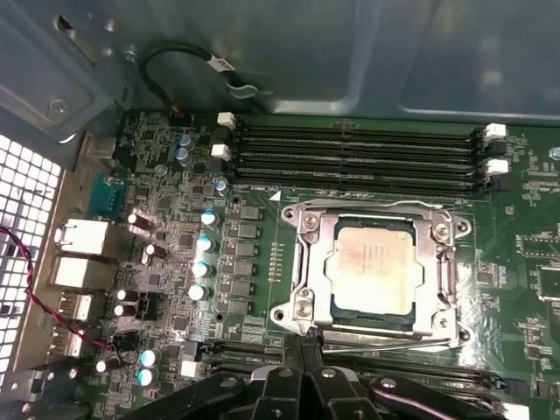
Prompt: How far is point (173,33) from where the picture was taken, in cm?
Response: Its depth is about 16.2 cm.

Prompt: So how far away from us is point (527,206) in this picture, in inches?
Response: Roughly 7.4 in from the viewpoint.

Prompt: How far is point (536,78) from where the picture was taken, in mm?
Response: 165 mm.

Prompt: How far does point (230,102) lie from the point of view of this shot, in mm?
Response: Its depth is about 212 mm.

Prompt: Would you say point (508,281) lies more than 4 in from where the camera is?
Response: yes

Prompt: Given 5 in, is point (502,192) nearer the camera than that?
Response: no

